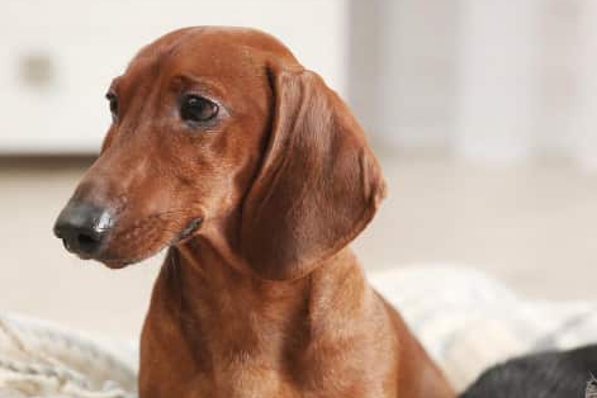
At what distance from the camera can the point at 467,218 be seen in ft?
9.28

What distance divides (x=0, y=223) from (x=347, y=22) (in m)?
1.14

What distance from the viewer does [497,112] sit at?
333cm

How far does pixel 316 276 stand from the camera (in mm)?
1120

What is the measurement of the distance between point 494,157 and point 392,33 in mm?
396

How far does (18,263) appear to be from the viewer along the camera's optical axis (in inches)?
99.1

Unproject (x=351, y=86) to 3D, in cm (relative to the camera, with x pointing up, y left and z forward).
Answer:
(27, -13, 359)

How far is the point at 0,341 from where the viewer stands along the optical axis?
1.37 meters

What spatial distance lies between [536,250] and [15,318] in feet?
4.54

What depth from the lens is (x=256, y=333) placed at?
111cm

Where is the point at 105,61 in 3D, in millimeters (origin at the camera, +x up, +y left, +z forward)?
(276, 387, 3061)

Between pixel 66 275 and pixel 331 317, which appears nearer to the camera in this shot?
pixel 331 317

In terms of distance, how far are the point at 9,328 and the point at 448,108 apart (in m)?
2.23

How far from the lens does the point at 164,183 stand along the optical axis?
3.31 feet

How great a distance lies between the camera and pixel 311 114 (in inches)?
42.0

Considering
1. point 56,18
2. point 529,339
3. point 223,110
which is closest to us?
point 223,110

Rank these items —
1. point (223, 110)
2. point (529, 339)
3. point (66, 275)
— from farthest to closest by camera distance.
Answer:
1. point (66, 275)
2. point (529, 339)
3. point (223, 110)

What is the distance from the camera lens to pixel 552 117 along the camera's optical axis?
335 cm

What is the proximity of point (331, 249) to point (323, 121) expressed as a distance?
91 mm

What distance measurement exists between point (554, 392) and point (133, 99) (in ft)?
1.63

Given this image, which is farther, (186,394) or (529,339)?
(529,339)

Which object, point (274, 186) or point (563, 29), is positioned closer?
point (274, 186)

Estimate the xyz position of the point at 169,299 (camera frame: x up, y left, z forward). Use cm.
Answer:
(-8, 10, 114)
